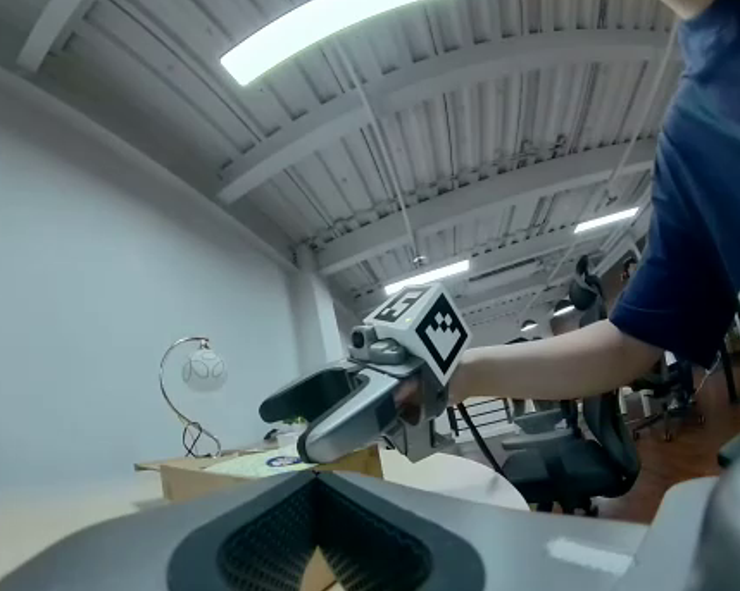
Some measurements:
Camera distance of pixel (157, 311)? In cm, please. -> 114.9 cm
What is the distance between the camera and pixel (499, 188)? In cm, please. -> 310.2 cm
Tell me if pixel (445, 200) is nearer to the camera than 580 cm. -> yep
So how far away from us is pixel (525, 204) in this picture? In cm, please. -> 360.4 cm
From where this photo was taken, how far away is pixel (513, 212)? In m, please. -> 3.719 m
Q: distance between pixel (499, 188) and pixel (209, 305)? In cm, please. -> 334.1 cm
